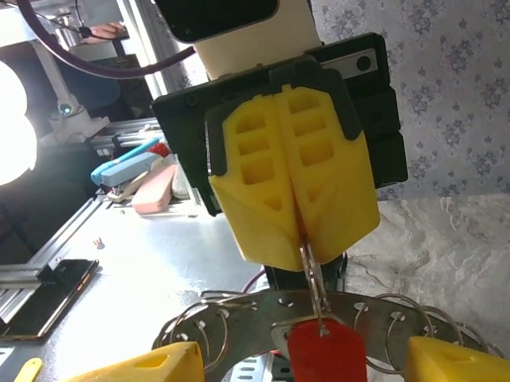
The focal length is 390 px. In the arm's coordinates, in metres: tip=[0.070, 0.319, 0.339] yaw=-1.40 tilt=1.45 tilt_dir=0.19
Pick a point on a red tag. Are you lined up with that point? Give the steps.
Red tag: pixel (328, 362)
Where the gripper would land if lowered vertically: below the image
Offset right in the image ≈ 0.004 m
Offset up in the image ≈ 0.023 m
Image right, in the arm's axes = (cos(yaw), sin(yaw)) = (cos(-1.40), sin(-1.40)) = (0.170, -0.985)
Image up, in the arm's axes = (-sin(yaw), cos(yaw)) = (0.985, 0.170)
Move = offset right × image right + offset up × image up = 0.004 × (0.170, -0.985) + 0.023 × (0.985, 0.170) = (0.023, 0.000) m
New position = tip + move = (0.070, 0.319) + (0.023, 0.000) = (0.093, 0.319) m
Length of the move = √(0.023² + 0.000²) = 0.023 m
Lined up (within 0.02 m)? 0.023 ≥ 0.02, so no
